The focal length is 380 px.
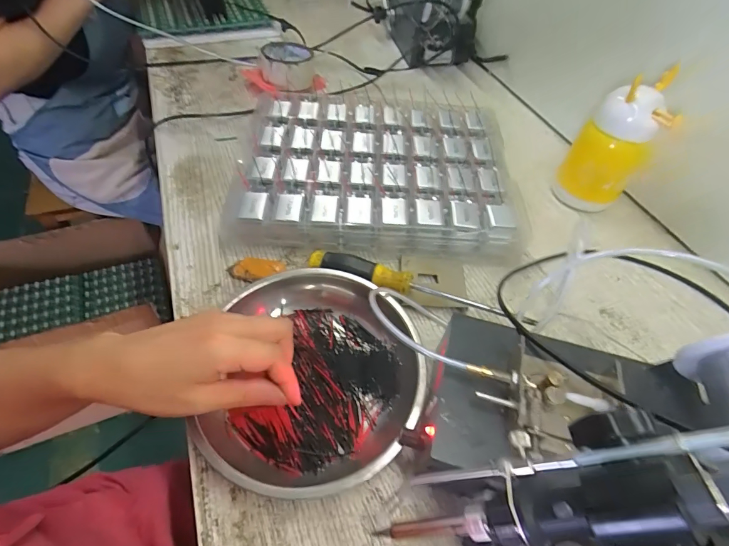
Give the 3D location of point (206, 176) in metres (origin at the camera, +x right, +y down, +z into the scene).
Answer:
(-0.201, -0.122, 0.488)

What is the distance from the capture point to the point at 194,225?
1.424 feet

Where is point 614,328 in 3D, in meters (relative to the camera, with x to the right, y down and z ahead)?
(0.248, 0.055, 0.382)

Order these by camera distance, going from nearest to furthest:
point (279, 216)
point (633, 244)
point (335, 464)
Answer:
point (335, 464)
point (279, 216)
point (633, 244)

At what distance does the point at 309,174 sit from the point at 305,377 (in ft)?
0.739

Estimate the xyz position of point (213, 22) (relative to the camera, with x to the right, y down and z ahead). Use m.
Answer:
(-0.274, -0.455, 0.697)

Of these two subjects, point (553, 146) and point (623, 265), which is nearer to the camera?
point (623, 265)

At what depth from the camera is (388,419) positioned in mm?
313

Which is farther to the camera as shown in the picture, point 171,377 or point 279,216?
point 279,216

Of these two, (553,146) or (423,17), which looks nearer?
(553,146)

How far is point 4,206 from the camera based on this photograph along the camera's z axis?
158.4cm

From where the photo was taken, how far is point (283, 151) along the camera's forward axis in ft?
1.506

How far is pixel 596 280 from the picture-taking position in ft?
1.374

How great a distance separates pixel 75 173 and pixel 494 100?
0.786 m

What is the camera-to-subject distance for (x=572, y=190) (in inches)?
18.16

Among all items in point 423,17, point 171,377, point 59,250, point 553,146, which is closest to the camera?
point 171,377

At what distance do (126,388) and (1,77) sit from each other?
2.066 ft

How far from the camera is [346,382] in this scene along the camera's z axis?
332 millimetres

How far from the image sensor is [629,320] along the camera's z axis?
388 millimetres

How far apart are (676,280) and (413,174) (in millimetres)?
313

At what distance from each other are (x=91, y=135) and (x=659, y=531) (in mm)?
940

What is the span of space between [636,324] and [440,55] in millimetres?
515

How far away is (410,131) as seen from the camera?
49.6 cm
